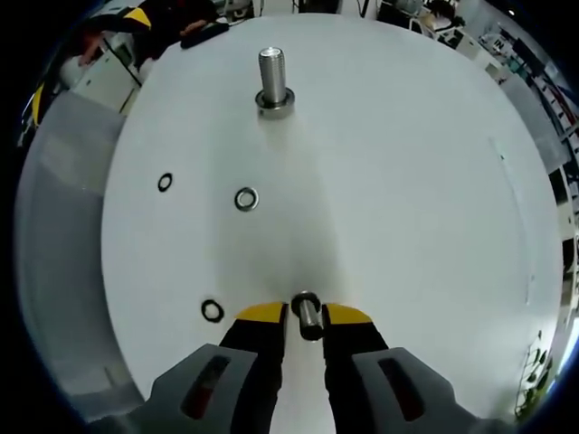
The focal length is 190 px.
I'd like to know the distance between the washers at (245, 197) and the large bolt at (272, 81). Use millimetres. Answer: Approximately 97 millimetres.
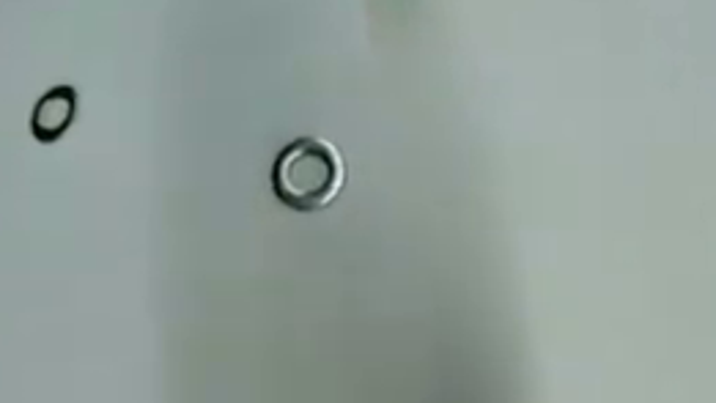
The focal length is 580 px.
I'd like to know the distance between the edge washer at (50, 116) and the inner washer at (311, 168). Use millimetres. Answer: Approximately 89 millimetres.
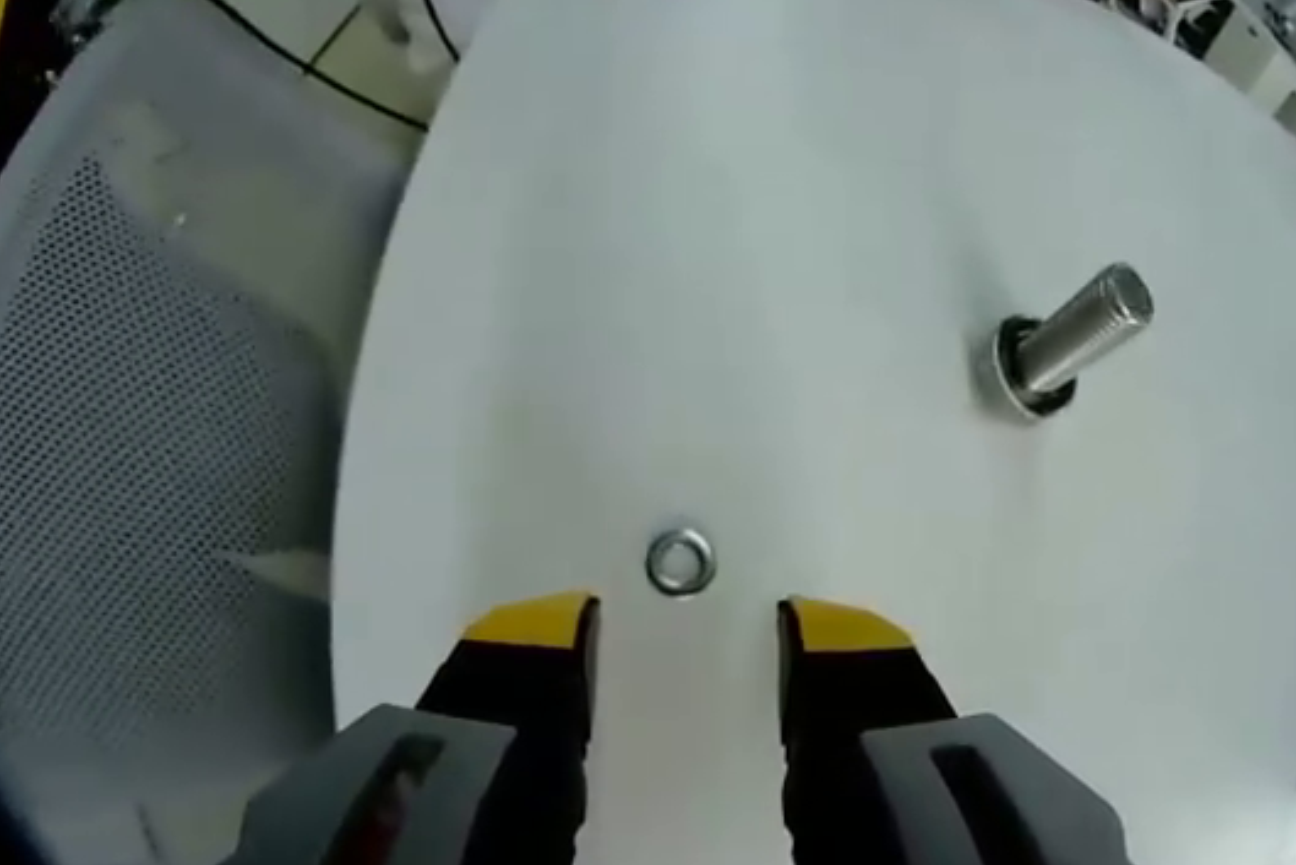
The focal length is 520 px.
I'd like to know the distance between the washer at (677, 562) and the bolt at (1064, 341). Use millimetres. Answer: Approximately 121 millimetres.
